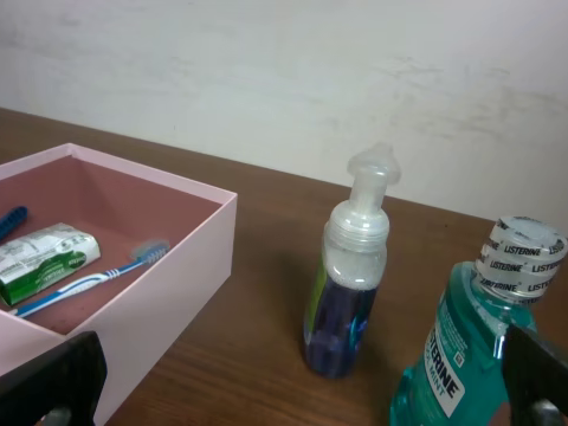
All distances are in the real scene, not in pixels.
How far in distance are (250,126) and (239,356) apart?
408 millimetres

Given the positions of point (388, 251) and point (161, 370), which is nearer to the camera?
point (161, 370)

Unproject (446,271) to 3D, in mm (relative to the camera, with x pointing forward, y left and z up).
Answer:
(454, -194, -70)

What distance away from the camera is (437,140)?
561mm

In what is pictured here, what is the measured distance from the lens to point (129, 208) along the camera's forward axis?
39.1cm

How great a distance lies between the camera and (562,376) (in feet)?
0.226

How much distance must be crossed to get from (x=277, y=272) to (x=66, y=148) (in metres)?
0.247

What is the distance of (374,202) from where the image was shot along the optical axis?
244 millimetres

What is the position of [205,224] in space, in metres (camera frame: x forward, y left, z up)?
(0.295, 0.060, -0.009)

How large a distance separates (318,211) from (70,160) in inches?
12.23

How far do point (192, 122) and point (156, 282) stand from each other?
454 mm

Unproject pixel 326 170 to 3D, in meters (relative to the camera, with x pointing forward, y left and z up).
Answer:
(0.627, -0.069, 0.069)

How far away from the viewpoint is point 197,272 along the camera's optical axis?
30.8cm

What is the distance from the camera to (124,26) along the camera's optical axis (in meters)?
0.599

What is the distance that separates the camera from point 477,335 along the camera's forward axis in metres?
0.180

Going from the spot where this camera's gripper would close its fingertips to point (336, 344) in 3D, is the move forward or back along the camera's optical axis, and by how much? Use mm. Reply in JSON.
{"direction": "forward", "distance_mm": 187}

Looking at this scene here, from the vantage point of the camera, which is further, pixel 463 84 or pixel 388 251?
pixel 463 84

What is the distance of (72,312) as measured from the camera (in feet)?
1.044

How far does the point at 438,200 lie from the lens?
604mm

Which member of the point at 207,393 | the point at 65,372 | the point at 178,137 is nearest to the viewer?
the point at 65,372

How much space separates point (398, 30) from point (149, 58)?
38.2 centimetres

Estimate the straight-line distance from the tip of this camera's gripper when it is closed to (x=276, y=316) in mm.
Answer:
261

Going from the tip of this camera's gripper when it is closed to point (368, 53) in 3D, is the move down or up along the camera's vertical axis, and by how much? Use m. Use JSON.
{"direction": "up", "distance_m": 0.256}

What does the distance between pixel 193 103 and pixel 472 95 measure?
42.3 centimetres

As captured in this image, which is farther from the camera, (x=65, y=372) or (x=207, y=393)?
(x=207, y=393)

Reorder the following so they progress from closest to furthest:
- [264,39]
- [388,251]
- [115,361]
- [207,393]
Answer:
[115,361] → [207,393] → [388,251] → [264,39]

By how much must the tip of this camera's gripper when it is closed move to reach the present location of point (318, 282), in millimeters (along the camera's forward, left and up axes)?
(183, -24, -16)
